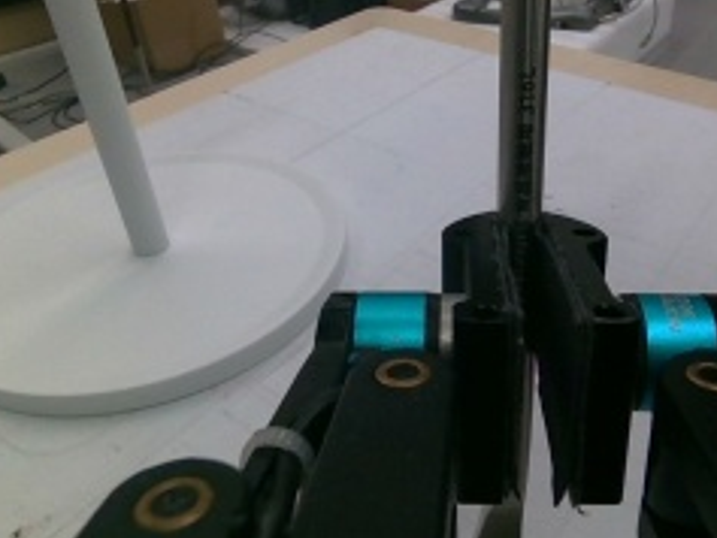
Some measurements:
Q: Along the viewing direction, how far away is the surface at (319, 46)?
A: approx. 63.0 cm
Q: Along the viewing direction, how far away is the surface at (561, 376)?
A: approx. 8.1 cm
Q: Along the viewing direction, how far away is the surface at (222, 122)?
A: approx. 51.5 cm
Q: Along the viewing direction, how far away is the surface at (131, 267)?
A: approx. 36.4 cm
Q: Along the viewing direction, how far away is the surface at (618, 533)?
A: approx. 23.0 cm
Q: Along the viewing direction, how far away is the surface at (564, 436)?
A: approx. 8.0 cm
Q: Taking depth into account, what's the distance between the surface at (618, 533) and the surface at (561, 376)?
A: approx. 18.4 cm
Q: Give the 3D distance separating the surface at (46, 95) and the surface at (131, 267).
A: approx. 215.3 cm
